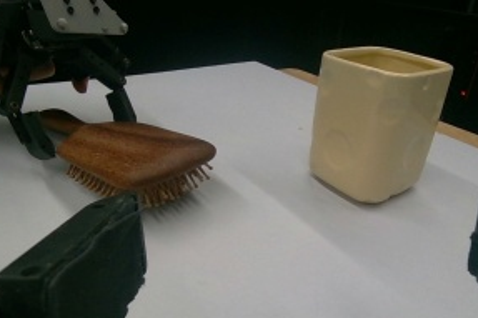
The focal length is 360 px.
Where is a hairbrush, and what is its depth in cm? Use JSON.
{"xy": [130, 154], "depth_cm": 26.6}
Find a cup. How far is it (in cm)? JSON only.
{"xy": [377, 122], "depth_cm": 25.7}
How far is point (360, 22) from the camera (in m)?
1.418
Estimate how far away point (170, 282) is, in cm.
21.9
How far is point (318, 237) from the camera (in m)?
0.265
